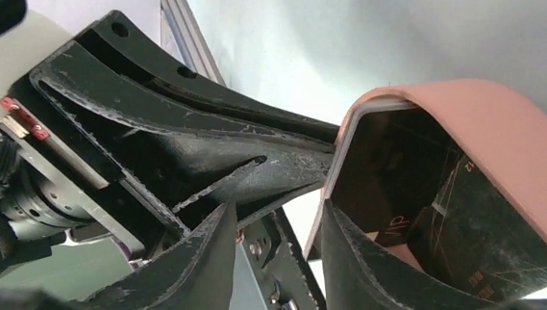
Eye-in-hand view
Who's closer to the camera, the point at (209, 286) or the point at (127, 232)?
point at (209, 286)
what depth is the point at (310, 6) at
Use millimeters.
241
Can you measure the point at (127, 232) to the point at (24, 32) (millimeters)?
92
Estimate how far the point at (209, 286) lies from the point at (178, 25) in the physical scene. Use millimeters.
497
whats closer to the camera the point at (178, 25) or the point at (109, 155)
point at (109, 155)
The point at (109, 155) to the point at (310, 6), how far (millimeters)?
144
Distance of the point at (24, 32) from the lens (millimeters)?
171
